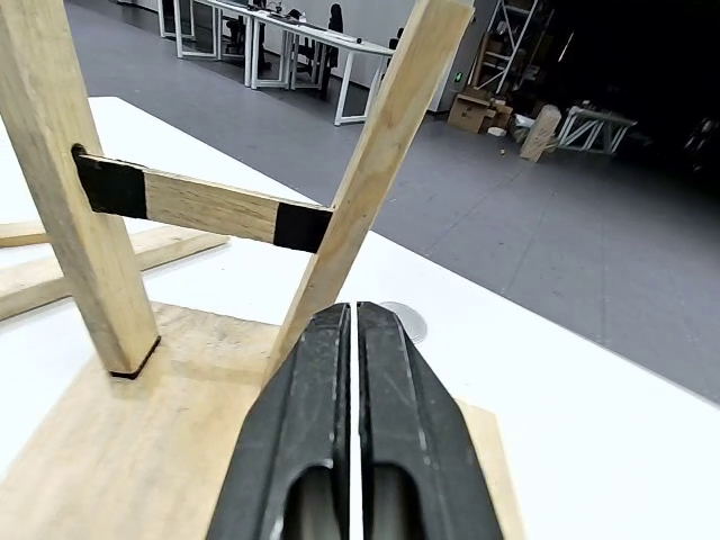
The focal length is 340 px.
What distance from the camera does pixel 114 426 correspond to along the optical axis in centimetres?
18.4

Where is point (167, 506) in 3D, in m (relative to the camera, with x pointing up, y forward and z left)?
(-0.102, 0.162, 0.090)

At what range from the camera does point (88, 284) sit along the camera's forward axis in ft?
0.556

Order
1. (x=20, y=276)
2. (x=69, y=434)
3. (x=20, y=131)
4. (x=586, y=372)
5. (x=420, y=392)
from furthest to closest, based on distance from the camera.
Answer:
(x=586, y=372), (x=20, y=276), (x=69, y=434), (x=20, y=131), (x=420, y=392)

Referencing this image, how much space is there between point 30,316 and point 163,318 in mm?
97

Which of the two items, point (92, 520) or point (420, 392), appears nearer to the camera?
point (420, 392)

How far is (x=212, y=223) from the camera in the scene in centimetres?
16.6

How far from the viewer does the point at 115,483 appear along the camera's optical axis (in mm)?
164

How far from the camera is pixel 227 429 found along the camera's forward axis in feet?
0.647

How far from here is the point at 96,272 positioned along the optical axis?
0.167m

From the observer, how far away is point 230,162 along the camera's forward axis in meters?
0.543

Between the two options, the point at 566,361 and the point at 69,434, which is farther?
the point at 566,361

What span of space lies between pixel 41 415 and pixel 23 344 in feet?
0.209

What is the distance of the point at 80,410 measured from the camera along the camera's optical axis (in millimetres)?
187

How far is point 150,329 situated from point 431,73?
0.213m

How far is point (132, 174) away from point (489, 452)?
255mm

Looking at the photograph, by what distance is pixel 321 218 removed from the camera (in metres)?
0.167

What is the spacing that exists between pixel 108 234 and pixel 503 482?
0.265 meters

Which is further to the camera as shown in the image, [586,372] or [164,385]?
[586,372]

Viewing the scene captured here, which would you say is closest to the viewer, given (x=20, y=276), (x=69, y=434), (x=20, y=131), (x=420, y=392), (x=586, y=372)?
(x=420, y=392)

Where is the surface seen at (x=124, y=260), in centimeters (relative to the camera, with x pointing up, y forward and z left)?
(1.7, 18.8, 12.8)

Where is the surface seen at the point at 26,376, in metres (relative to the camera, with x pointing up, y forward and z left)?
(-0.054, 0.213, 0.209)

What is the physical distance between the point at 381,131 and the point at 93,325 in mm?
179
